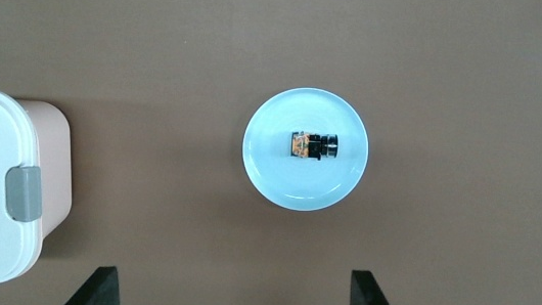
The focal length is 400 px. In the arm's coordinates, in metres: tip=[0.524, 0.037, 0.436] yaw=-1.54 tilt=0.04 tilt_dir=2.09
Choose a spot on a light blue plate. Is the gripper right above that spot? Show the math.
Light blue plate: at (301, 184)
Spot straight below the gripper: (264, 136)
Offset right in the picture ≈ 0.055 m
Offset up in the picture ≈ -0.075 m
Picture right, in the arm's axes = (cos(yaw), sin(yaw)) = (cos(-1.54), sin(-1.54)) = (0.031, -1.000)
Picture up, in the arm's axes = (-sin(yaw), cos(yaw)) = (1.000, 0.031)
Move = offset right × picture right + offset up × picture up = 0.055 × (0.031, -1.000) + (-0.075) × (1.000, 0.031) = (-0.073, -0.057) m
Target = tip + move = (0.524, 0.037) + (-0.073, -0.057) = (0.451, -0.020) m
Distance to move = √((-0.073)² + (-0.057)²) = 0.093 m
Lined up (within 0.02 m)? 0.093 ≥ 0.02, so no
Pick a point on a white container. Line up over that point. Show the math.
White container: at (1, 146)
Spot straight below the gripper: (264, 136)
Offset right in the picture ≈ -0.299 m
Offset up in the picture ≈ 0.011 m, after correcting for the viewing angle (in raw pixels, the point is below the landing spot)
Picture right, in the arm's axes = (cos(yaw), sin(yaw)) = (cos(-1.54), sin(-1.54)) = (0.031, -1.000)
Picture up, in the arm's axes = (-sin(yaw), cos(yaw)) = (1.000, 0.031)
Move = offset right × picture right + offset up × picture up = -0.299 × (0.031, -1.000) + 0.011 × (1.000, 0.031) = (0.002, 0.299) m
Target = tip + move = (0.524, 0.037) + (0.002, 0.299) = (0.526, 0.336) m
Distance to move = √(0.002² + 0.299²) = 0.299 m
Already lined up (within 0.02 m)? 0.299 ≥ 0.02, so no
